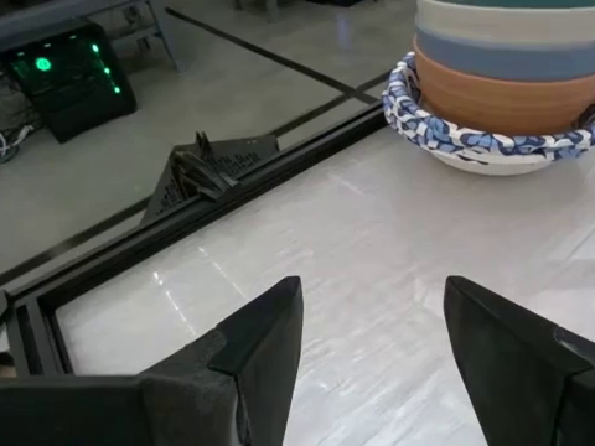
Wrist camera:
What's the distance to pixel (305,174) from the camera position? Tell me briefly.

Roughly 0.38m.

Distance of pixel (317,45) from the lens? Tell me briefly.

Somewhere near 2.33m.

Next: pixel (109,74) or pixel (26,268), which is closer to the camera? Tell me briefly.

Pixel (26,268), by the look of it.

Is pixel (113,404) more remote from the camera than pixel (104,196)? Return a boolean.

False

Say the depth of pixel (175,55). Tell me briefly.

Approximately 2.28m.

